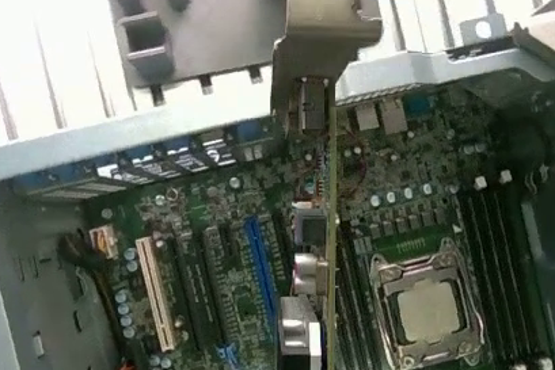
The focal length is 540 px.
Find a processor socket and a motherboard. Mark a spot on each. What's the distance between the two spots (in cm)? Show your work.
Processor socket: pixel (430, 320), depth ≈ 40.8 cm
Motherboard: pixel (445, 344), depth ≈ 41.0 cm
Gap across the image ≈ 2.3 cm
Depth gap = 41.0 − 40.8 = 0.2 cm
Straight-line distance = √(gap across the image² + depth gap²) = √(2.3² + 0.2²) = 2.3 cm
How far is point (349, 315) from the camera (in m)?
0.411
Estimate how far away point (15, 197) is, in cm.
30.0
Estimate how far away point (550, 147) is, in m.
0.356
